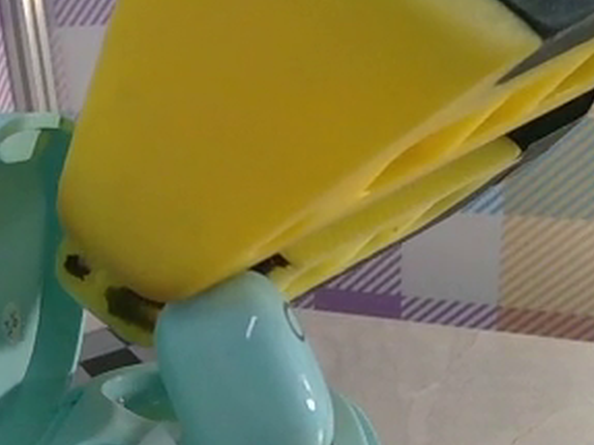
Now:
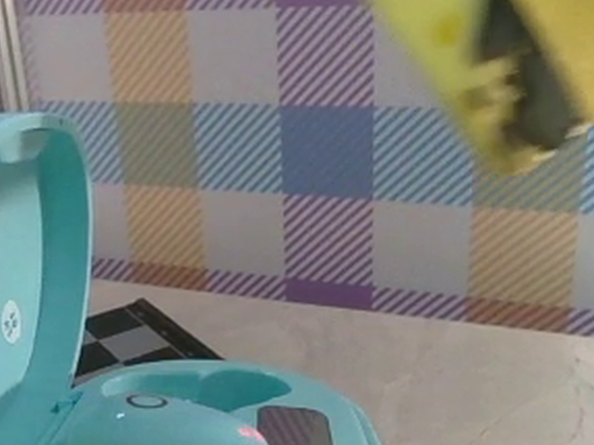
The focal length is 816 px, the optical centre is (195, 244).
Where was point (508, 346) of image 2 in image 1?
[539, 355]
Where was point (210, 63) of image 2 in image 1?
hidden
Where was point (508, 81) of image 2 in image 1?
moved
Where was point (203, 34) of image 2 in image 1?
hidden
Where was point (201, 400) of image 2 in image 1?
moved
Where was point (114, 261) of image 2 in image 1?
hidden
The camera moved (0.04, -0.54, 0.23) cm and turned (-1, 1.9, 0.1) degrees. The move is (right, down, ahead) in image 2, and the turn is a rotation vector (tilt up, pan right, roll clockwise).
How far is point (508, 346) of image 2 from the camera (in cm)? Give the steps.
Match in image 1: (539, 355)
Lens distortion: small
Corrected for the turn = (539, 355) rotated by (1, -1.9, -0.1) degrees = (507, 339)
Disparity in y = 339 - 346 = -7 px, too small to triangulate
Depth: about 64.0 cm
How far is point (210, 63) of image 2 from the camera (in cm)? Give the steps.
Match in image 1: hidden, so can't triangulate
Depth: about 77.1 cm
